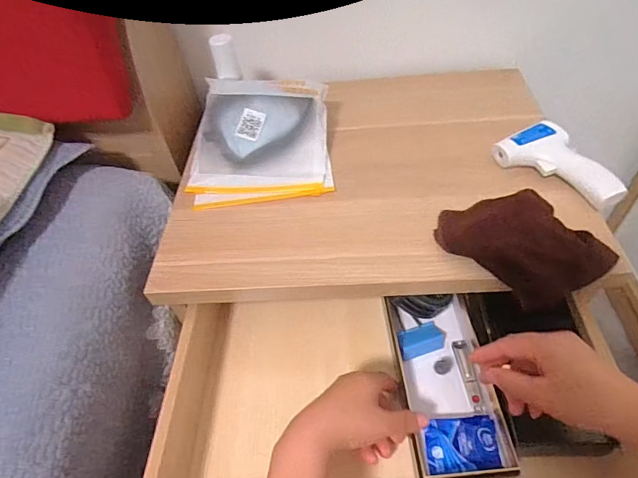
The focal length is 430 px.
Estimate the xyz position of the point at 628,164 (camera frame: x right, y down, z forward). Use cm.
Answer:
(63.6, -15.4, 86.1)

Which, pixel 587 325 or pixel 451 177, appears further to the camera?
pixel 451 177

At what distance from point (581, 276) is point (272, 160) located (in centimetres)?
37.4

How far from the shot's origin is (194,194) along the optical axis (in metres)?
0.541

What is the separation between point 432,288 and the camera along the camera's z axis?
0.472m

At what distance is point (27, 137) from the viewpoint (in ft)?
1.643

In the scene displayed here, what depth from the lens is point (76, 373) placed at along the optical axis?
401 mm

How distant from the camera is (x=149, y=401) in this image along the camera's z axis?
485mm

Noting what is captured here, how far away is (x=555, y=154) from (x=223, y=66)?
17.08 inches

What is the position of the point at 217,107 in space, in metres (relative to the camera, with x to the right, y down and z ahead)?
(-0.131, -0.170, 0.555)

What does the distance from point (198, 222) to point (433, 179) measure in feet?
0.956

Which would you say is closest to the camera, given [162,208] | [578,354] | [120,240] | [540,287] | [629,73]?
[578,354]

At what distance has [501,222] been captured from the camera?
1.395ft

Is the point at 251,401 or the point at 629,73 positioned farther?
the point at 629,73

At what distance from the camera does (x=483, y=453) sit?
1.330 ft

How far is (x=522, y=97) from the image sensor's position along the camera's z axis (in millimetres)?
603

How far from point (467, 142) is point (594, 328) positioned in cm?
26.5

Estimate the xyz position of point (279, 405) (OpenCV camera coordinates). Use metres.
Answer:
(-0.046, 0.192, 0.492)

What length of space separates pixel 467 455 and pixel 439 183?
29.8cm

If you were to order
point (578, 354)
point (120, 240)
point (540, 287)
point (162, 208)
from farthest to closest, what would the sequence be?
point (162, 208) → point (120, 240) → point (540, 287) → point (578, 354)

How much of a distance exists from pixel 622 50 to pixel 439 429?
2.785 ft

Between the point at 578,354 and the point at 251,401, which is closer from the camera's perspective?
the point at 578,354

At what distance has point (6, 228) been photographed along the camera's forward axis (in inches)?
17.31
